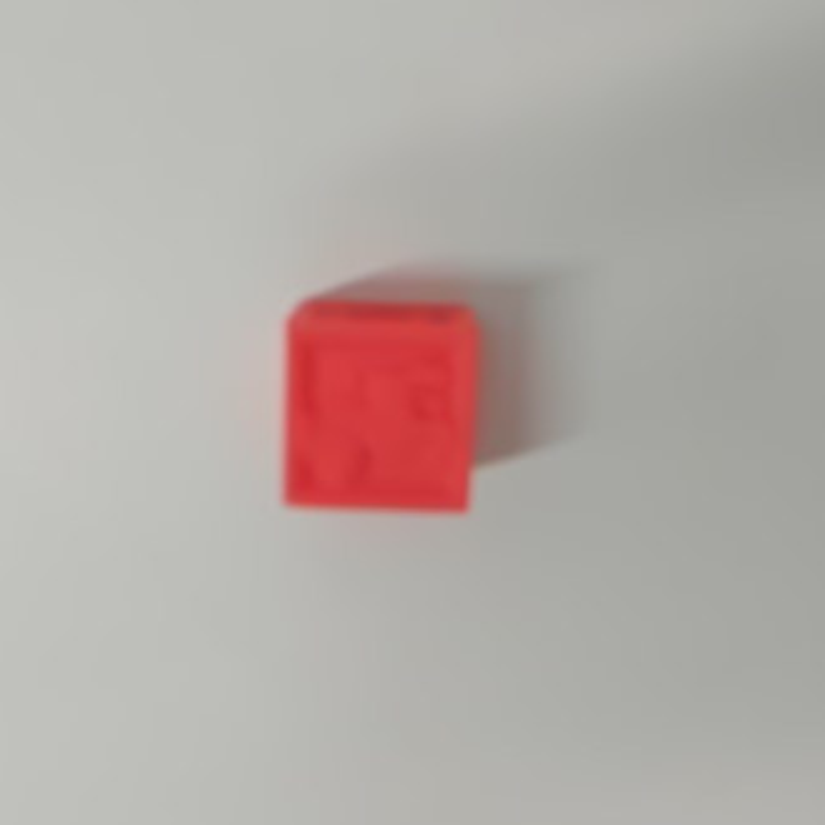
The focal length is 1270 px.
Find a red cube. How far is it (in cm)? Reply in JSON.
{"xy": [378, 373], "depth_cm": 35.6}
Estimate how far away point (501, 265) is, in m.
0.394
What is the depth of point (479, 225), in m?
0.391
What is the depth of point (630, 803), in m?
0.445
